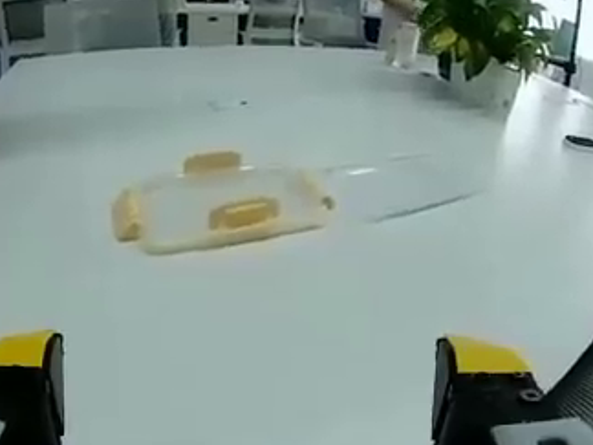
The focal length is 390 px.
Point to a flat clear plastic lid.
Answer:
(403,187)

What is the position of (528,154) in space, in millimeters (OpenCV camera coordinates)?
(431, -105, 615)

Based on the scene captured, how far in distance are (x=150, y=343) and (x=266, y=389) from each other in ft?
0.26

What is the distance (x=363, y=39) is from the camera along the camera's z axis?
8.437 ft

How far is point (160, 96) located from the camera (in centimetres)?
64.7

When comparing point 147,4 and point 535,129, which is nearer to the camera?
point 535,129

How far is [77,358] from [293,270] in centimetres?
17.6

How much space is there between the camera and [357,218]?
38.6 centimetres

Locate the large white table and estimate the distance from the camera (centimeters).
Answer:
(222,367), 22.6 centimeters

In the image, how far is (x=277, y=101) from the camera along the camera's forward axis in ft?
2.24

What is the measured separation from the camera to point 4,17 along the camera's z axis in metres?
1.48

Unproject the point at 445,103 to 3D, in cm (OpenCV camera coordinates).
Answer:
(35.6, -26.4, 82.9)

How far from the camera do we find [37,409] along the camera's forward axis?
65 mm

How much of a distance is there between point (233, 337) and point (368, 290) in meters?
0.11

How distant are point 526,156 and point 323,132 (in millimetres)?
383

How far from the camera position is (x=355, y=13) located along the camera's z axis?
2.55 m

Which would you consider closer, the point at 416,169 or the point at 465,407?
the point at 465,407

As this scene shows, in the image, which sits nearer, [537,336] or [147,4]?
[537,336]

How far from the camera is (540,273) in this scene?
33.4 cm
